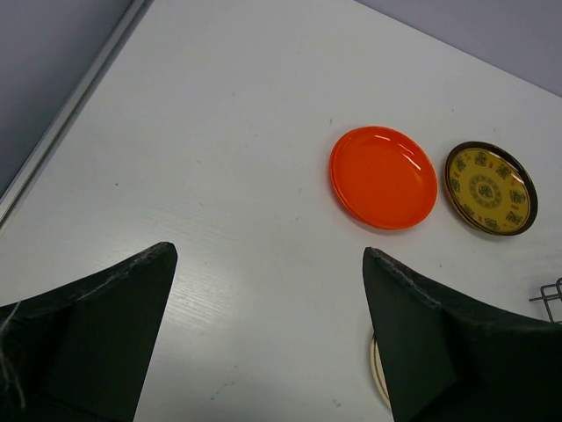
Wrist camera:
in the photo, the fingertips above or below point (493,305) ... above
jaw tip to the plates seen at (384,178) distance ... 36.0 centimeters
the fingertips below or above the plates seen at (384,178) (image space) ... below
